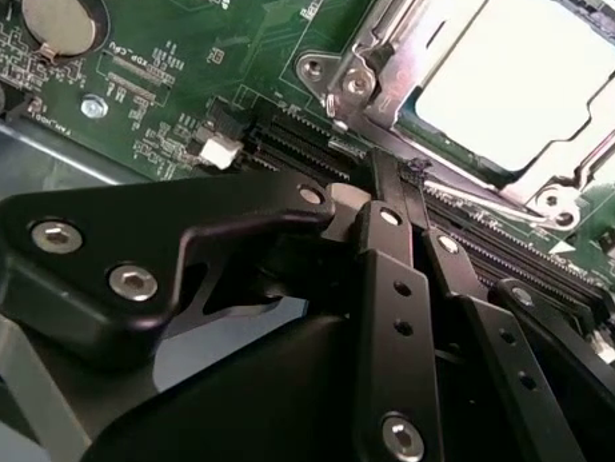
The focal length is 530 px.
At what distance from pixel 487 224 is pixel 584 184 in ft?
0.108

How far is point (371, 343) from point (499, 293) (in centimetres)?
5.2

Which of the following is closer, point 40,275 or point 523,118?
point 40,275

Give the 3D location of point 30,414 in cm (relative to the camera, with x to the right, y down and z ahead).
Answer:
(-3.6, 2.4, 7.3)

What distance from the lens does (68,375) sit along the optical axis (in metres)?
0.069

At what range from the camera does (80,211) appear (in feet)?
0.260

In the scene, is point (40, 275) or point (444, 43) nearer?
point (40, 275)

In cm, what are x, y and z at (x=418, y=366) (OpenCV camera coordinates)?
(1.6, 1.9, 7.6)

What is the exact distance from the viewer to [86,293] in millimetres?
68

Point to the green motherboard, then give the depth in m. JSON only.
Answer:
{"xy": [204, 15], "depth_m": 0.144}

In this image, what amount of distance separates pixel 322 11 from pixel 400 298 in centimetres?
8.7

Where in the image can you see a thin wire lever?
[490, 206]

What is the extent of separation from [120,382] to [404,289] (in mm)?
48

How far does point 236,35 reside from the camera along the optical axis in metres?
0.146

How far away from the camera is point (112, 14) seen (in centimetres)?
14.8

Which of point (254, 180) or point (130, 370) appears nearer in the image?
point (130, 370)

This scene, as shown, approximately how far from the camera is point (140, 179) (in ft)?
0.591

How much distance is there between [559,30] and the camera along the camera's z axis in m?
0.125

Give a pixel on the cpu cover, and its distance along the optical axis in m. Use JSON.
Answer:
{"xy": [383, 35], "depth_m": 0.134}

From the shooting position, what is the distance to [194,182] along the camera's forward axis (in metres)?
0.097
